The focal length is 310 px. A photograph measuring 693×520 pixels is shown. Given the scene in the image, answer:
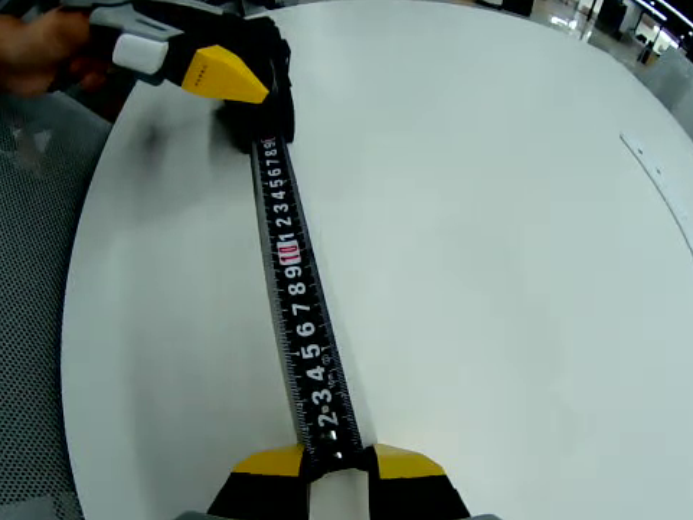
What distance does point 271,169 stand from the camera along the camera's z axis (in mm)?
173

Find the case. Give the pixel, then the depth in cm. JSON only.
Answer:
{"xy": [278, 114], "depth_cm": 18.4}

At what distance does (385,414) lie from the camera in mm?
125

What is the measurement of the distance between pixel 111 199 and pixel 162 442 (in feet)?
0.633

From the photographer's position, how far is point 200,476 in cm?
10.8

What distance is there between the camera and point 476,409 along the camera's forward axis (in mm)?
124

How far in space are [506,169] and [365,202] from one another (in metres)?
0.112

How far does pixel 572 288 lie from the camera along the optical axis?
15.3 centimetres

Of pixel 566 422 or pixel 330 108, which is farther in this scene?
pixel 330 108

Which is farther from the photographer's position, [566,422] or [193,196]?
[193,196]

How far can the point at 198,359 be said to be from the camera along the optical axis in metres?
0.136

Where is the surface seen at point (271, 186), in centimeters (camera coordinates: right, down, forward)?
(-4.1, -4.2, 16.6)

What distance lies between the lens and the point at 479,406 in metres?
0.125

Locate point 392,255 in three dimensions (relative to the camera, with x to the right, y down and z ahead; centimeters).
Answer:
(2.4, -0.3, 16.2)

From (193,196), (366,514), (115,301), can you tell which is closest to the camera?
(366,514)

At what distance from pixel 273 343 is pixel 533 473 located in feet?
0.501

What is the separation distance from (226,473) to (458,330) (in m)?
0.134

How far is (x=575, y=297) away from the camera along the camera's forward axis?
15.1 centimetres
